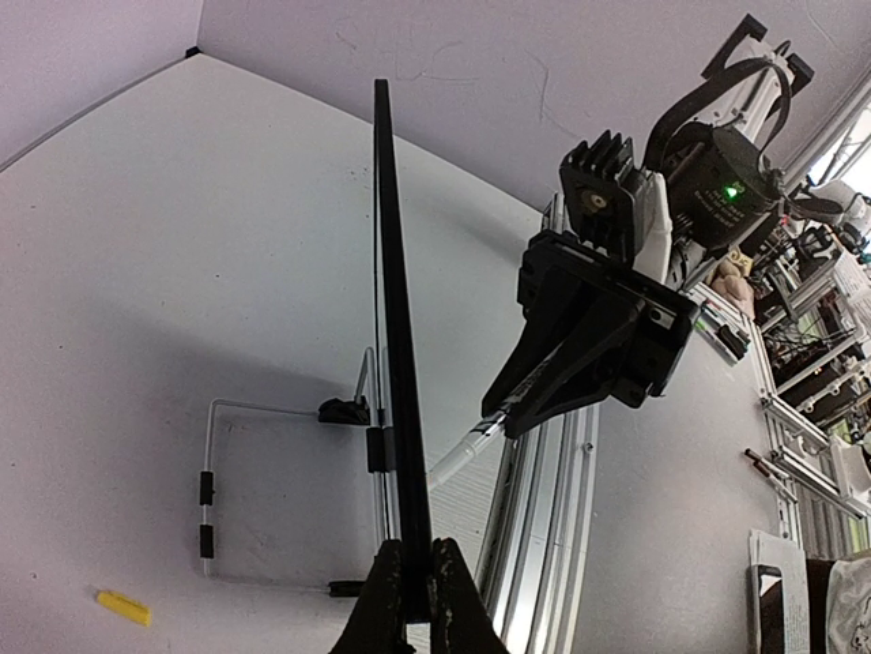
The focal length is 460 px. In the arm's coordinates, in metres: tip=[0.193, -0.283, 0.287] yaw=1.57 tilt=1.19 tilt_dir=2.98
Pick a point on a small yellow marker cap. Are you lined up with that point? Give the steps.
Small yellow marker cap: at (113, 600)
Going straight down, the gripper lands at: (289, 613)
Gap right in the picture: about -0.135 m
Gap up in the picture: about -0.019 m (measured parallel to the ground, though from here the point appears above the landing spot)
Picture right, in the arm's axes = (cos(yaw), sin(yaw)) = (cos(1.57), sin(1.57)) = (0.001, 1.000)
Picture up, in the arm's axes = (-sin(yaw), cos(yaw)) = (-1.000, 0.001)
Move = gap right * picture right + gap up * picture up = -0.135 * (0.001, 1.000) + (-0.019) * (-1.000, 0.001) = (0.019, -0.135) m
New position = tip + move = (0.193, -0.283) + (0.019, -0.135) = (0.212, -0.418) m
Distance to move = sqrt(0.019^2 + (-0.135)^2) = 0.136 m
Lined up (within 0.02 m)? 0.136 >= 0.02, so no
